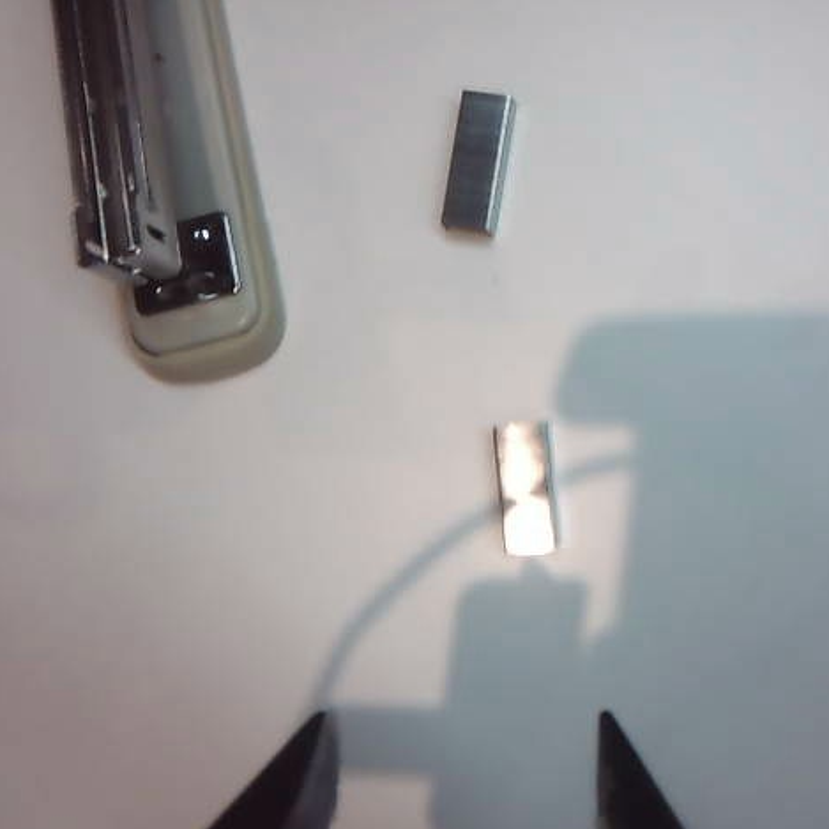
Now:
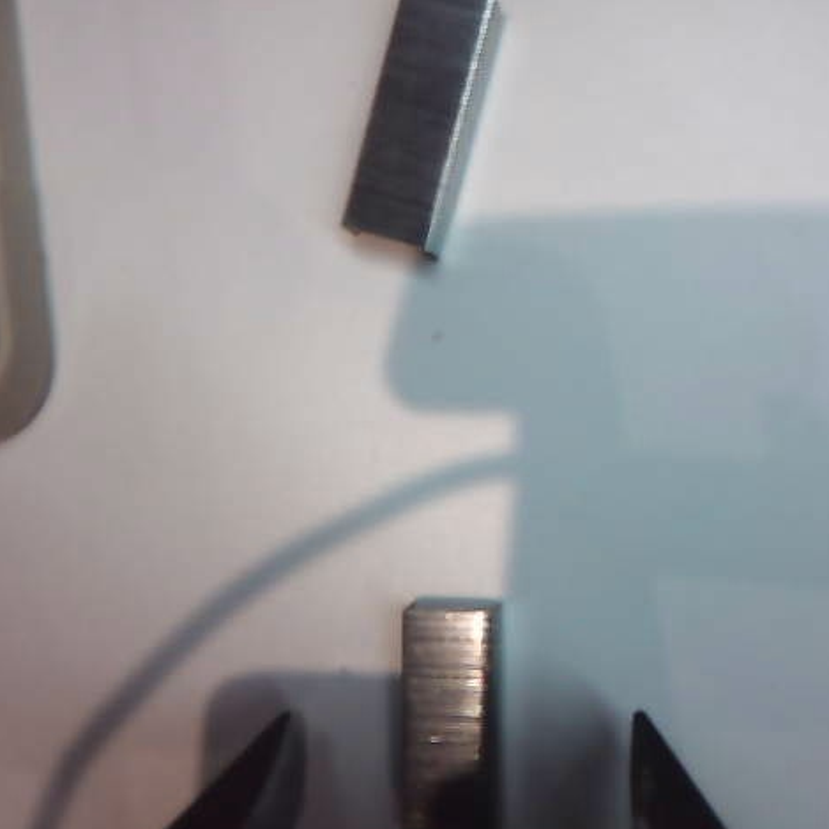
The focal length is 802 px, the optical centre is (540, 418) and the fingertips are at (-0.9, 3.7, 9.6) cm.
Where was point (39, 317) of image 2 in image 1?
[277, 292]
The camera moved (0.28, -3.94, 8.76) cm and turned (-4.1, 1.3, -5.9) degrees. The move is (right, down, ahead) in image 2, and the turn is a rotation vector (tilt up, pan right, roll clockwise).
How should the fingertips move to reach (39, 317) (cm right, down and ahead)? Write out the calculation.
Match in image 1: (277, 292)
Lens distortion: small
With the camera's turn undone = (277, 292) rotated by (4.1, -1.3, 5.9) degrees = (270, 203)
Parallax in x = 270 − 39 = 231 px
Pixels from centre = 270 − 540 = -270 px
Depth = (focal length × move right − pixels from centre × move ahead) / parallax = (802 × 0.28 − (-270) × 8.76) / 231 = (224.56 − (-2365.2)) / 231 = 2589.76 / 231 = 11.2 cm
Right of the camera = (x − centre x) × depth / focal length = (39 − 540) × 11.2 / 802 = -7.0 cm
Down from the camera = (y − centre y) × depth / focal length = (317 − 418) × 11.2 / 802 = -1.4 cm
Offset = (right, down, depth) − fingertips = (-7.0, -1.4, 11.2) − (-0.9, 3.7, 9.6) = (-6.1, -5.1, 1.6) cm
If I closed now, would that point be between the fingertips? no
